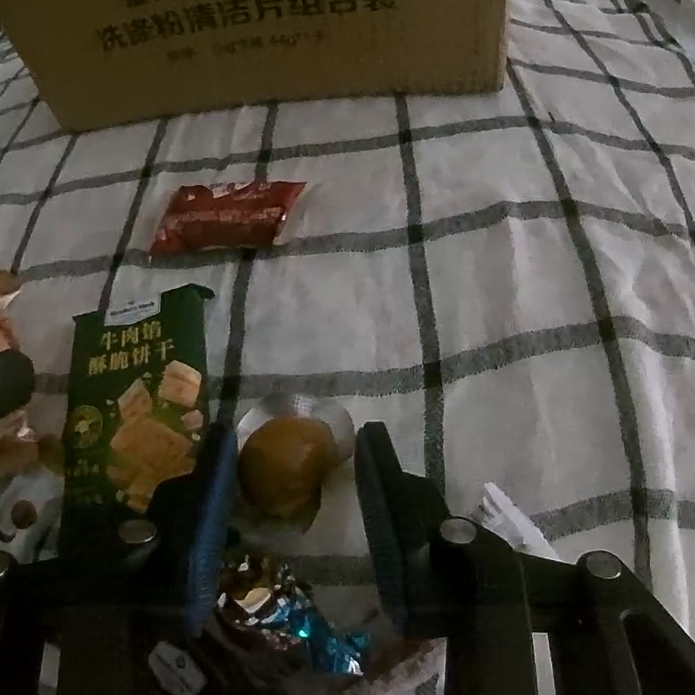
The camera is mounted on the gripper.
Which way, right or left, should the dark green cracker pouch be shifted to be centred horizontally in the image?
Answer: right
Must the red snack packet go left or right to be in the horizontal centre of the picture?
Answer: right
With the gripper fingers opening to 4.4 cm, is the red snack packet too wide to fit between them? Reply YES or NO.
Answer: NO
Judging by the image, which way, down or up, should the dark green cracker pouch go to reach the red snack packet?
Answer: up
